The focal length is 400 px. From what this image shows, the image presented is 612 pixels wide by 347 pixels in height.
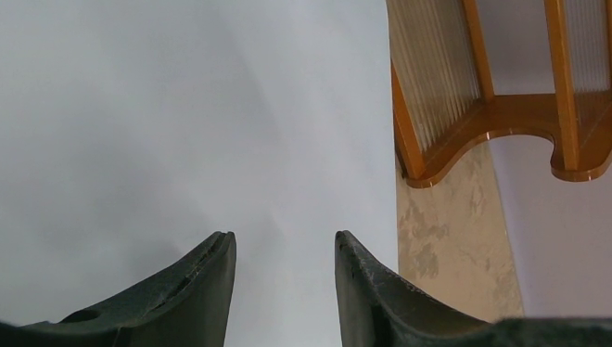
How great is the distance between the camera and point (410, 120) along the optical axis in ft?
1.34

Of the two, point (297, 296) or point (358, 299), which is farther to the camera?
point (297, 296)

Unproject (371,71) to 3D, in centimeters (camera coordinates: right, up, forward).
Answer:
(3.7, 5.7, 22.6)

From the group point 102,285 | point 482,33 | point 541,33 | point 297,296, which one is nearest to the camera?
point 102,285

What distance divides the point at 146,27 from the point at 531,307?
85.3 centimetres

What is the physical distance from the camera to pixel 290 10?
0.623 ft

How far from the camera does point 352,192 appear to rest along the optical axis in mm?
228

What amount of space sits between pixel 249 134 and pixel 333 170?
55 mm

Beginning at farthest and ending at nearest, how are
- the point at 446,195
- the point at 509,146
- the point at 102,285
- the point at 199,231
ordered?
1. the point at 509,146
2. the point at 446,195
3. the point at 199,231
4. the point at 102,285

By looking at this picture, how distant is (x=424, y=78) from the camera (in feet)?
1.42

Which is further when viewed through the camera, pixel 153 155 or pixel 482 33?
pixel 482 33

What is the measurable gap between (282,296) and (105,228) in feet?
0.31

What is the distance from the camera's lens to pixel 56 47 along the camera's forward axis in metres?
0.13

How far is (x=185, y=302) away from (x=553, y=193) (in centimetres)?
62.1

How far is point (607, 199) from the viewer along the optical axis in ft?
1.70

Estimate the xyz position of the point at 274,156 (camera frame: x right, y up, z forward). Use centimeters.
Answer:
(-1.5, 0.8, 19.4)

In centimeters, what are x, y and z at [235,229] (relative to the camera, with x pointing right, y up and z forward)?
(-3.3, -2.6, 18.5)

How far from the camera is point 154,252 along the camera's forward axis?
6.38 inches

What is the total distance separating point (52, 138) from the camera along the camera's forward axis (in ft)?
0.44

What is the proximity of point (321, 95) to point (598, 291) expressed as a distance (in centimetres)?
66.3

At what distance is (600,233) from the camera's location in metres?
0.56

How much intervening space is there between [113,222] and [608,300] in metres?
0.75

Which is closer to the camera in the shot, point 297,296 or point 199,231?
point 199,231
